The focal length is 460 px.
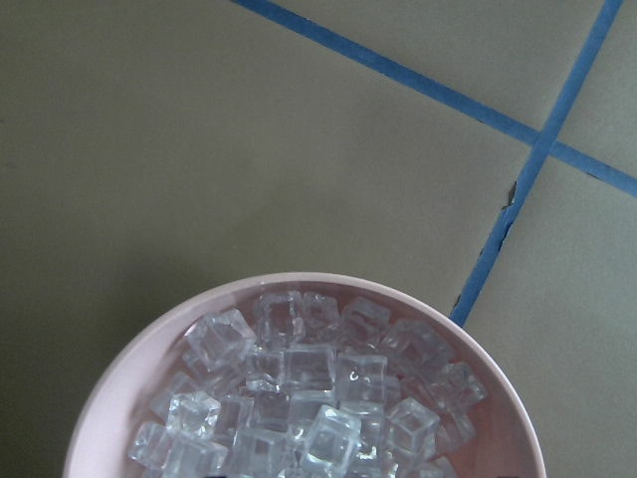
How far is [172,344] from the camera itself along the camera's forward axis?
0.23 m

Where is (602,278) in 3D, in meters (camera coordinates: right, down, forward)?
(0.175, 0.025, 0.285)

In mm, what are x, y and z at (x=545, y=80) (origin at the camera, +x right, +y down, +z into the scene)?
(139, -96, 282)

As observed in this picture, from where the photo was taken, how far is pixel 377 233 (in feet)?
0.94

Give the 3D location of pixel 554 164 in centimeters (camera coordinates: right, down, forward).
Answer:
(14.5, -4.5, 28.3)

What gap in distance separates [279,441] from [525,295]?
0.17m

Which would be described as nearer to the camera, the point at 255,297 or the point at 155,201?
the point at 255,297

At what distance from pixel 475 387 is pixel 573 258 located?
123 mm

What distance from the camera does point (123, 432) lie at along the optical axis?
0.23 metres

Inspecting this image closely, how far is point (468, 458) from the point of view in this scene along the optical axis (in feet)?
0.79

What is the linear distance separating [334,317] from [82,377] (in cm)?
17.1

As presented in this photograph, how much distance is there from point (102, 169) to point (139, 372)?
135 millimetres

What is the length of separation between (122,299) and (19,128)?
0.12 meters

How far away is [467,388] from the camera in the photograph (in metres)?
0.22

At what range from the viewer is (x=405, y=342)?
0.23 metres

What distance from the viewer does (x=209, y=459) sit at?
22.8 centimetres

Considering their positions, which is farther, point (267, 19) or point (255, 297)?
point (267, 19)

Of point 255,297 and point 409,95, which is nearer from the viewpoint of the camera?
point 255,297

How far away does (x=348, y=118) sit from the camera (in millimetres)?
283

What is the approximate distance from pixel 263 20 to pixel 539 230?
21.4 centimetres

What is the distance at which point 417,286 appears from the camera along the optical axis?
0.937 ft
